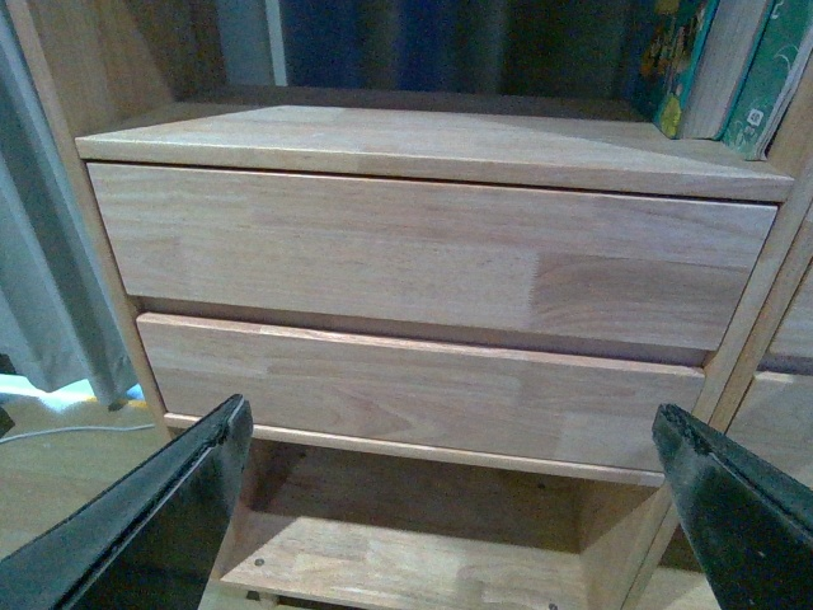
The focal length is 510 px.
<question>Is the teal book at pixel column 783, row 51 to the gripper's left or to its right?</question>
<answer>right</answer>
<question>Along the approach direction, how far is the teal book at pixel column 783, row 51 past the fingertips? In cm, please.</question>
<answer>32.9</answer>
